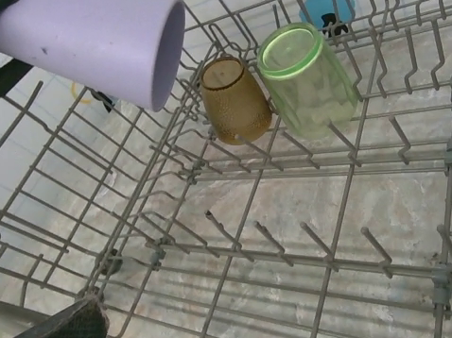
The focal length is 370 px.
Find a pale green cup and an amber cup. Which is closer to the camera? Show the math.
Pale green cup: pixel (307, 78), depth ≈ 33.0 cm
Amber cup: pixel (236, 98), depth ≈ 38.7 cm
Depths: 33.0 < 38.7
Answer: pale green cup
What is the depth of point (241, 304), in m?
0.372
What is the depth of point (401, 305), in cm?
28.9
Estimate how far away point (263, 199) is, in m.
0.437
